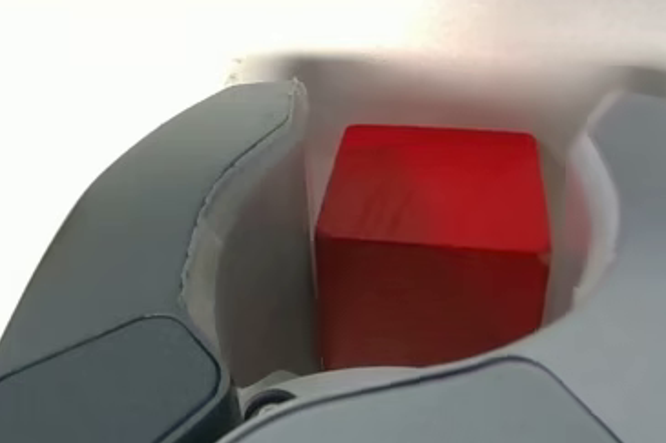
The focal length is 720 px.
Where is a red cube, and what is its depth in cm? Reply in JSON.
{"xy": [435, 226], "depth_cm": 12.4}
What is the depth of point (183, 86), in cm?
16.0
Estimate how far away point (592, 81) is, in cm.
13.9
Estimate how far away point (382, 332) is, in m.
0.13
